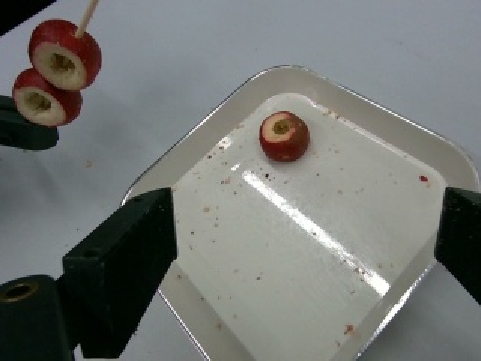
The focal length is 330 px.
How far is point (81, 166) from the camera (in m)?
0.240
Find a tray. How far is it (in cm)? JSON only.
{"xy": [305, 233], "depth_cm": 17.1}
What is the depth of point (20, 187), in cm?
24.4
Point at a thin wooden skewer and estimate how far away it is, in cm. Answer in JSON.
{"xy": [83, 30], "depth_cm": 15.0}
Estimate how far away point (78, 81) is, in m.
0.159
